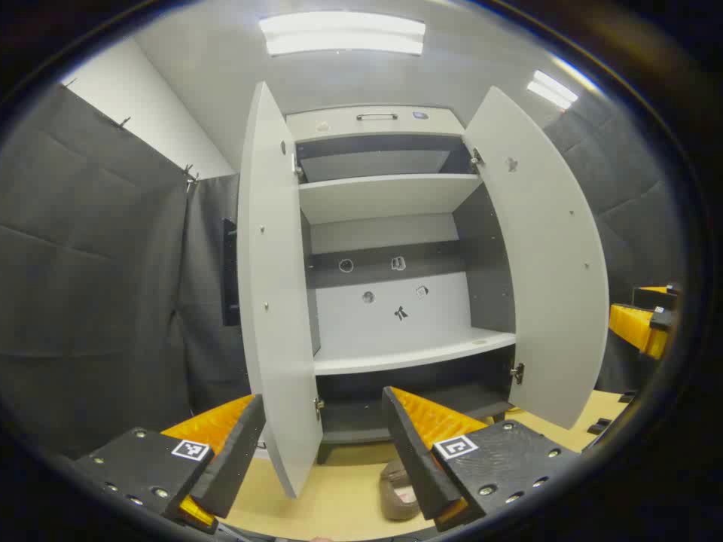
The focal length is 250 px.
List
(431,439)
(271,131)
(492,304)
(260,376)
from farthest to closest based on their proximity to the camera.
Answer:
(492,304) > (271,131) > (260,376) > (431,439)

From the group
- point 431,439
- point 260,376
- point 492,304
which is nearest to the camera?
point 431,439

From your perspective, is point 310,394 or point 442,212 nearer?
point 310,394

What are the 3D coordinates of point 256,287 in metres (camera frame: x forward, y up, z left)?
(0.246, -0.020, 0.115)

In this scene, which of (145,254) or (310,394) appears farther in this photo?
(145,254)

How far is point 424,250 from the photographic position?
0.77 meters

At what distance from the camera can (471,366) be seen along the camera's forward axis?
64.7 cm

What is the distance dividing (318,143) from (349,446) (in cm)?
93.6

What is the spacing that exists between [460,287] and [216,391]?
4.335ft

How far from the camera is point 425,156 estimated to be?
752 mm

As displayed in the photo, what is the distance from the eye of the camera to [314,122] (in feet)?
2.07

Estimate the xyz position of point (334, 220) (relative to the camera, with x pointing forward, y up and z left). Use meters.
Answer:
(0.809, 0.196, 0.091)

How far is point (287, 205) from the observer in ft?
1.45

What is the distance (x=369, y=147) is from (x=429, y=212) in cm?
31.8

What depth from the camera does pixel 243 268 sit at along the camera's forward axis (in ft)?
0.78

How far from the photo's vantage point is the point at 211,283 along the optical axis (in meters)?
1.10

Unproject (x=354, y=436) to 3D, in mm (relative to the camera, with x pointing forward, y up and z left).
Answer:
(428, -424, -6)

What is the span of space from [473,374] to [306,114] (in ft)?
3.59

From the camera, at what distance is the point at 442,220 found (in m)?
0.78

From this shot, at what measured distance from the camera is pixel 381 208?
746mm

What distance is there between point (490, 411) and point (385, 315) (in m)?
0.46

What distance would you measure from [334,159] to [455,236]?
0.50 meters

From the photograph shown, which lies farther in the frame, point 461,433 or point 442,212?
point 442,212
